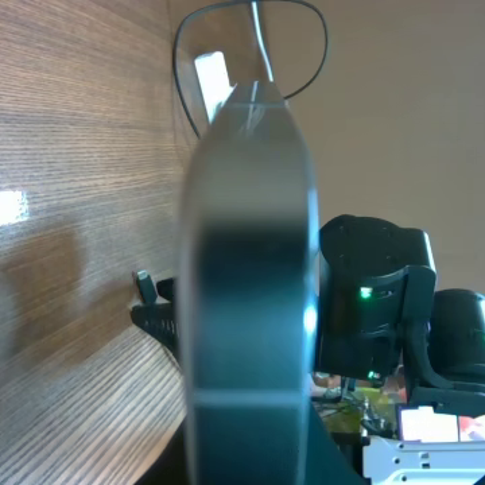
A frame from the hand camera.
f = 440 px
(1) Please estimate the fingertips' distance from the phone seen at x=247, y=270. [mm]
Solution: approx 53 mm
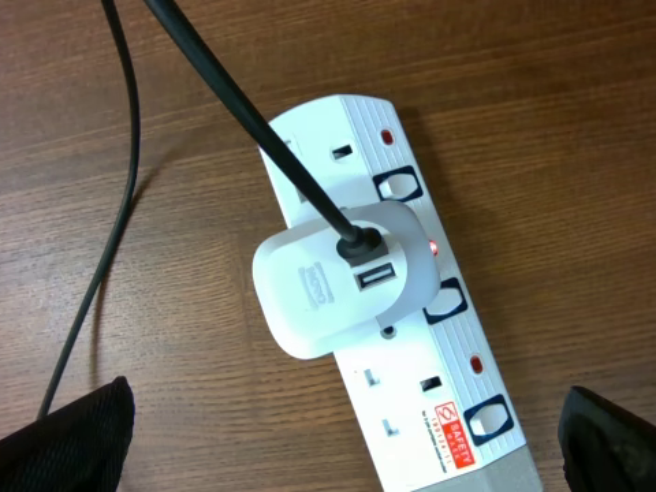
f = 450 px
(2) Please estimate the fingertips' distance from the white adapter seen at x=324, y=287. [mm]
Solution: approx 70 mm
